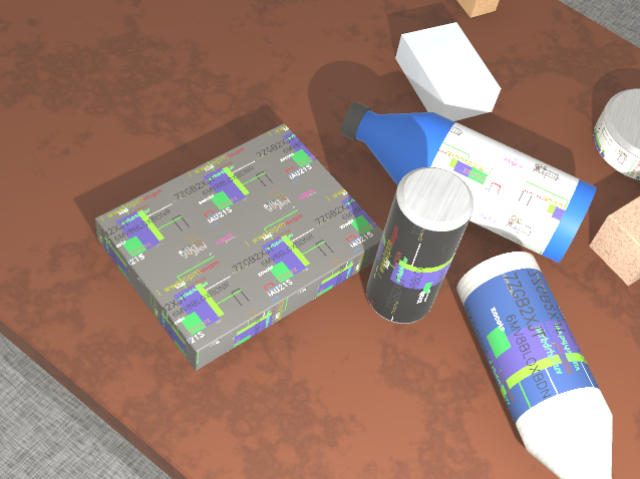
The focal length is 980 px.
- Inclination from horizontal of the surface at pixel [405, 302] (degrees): 90
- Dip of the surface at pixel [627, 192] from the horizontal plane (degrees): 0
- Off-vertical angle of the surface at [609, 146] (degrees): 0
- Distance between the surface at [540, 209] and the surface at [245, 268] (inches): 9
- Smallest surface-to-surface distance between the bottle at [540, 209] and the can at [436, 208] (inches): 2
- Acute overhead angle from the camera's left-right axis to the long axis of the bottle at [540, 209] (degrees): 27
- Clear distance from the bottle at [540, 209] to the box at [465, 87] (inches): 1
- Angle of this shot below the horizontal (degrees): 55
